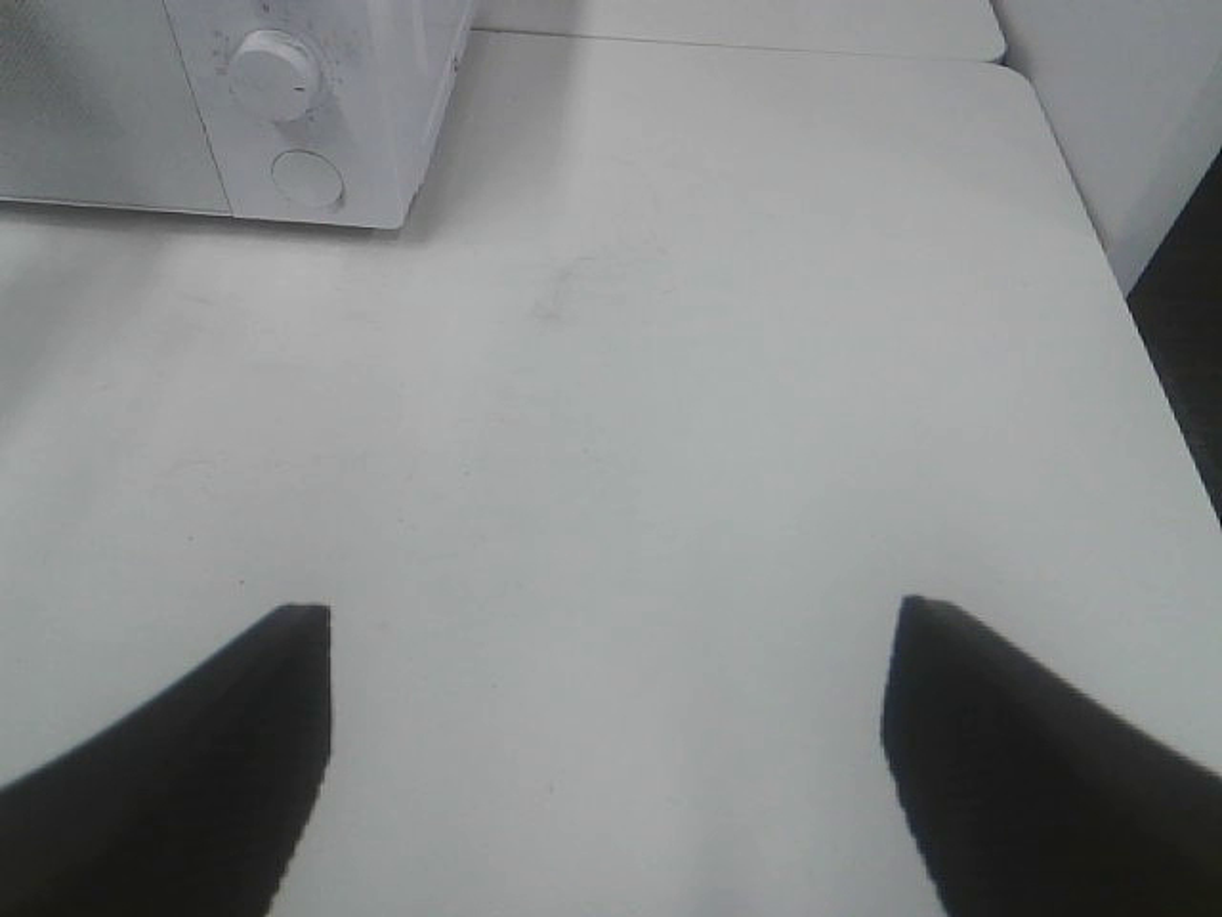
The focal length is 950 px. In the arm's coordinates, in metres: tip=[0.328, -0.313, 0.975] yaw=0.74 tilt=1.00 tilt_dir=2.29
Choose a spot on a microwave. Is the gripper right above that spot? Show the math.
Microwave: at (344, 79)
Going straight down, the gripper lands: below the image
Error right in the image: about -0.113 m
Error up in the image: about 0.349 m
Image right, in the arm's axes = (cos(yaw), sin(yaw)) = (cos(0.74), sin(0.74)) = (0.738, 0.674)
Image up, in the arm's axes = (-sin(yaw), cos(yaw)) = (-0.674, 0.738)
Move = error right * image right + error up * image up = -0.113 * (0.738, 0.674) + 0.349 * (-0.674, 0.738) = (-0.319, 0.181) m
Target = tip + move = (0.328, -0.313) + (-0.319, 0.181) = (0.009, -0.132) m
Length of the move = sqrt((-0.319)^2 + 0.181^2) = 0.367 m
Lined up (within 0.02 m)? 0.367 >= 0.02, so no
